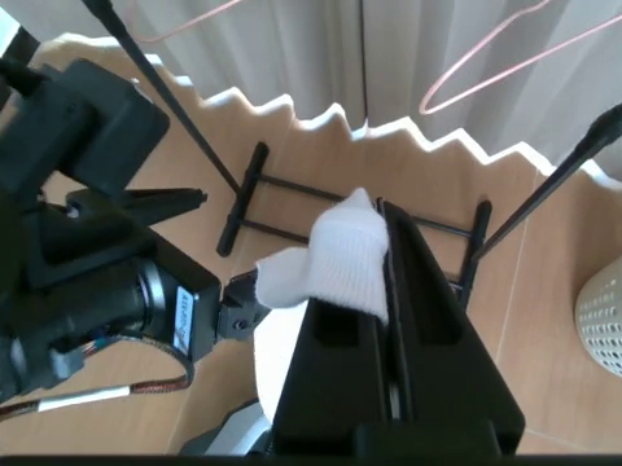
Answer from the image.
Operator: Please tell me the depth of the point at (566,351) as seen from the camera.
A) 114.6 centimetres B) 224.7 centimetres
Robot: A)
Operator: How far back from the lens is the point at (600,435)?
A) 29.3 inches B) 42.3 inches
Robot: B)
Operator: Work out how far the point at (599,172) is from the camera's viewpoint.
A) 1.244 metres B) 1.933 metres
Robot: A)
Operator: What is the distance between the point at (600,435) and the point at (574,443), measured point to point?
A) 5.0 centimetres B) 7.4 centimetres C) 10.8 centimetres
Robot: B)
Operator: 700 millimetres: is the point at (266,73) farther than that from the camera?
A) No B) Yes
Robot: B)
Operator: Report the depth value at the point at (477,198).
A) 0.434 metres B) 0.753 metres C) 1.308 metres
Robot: C)
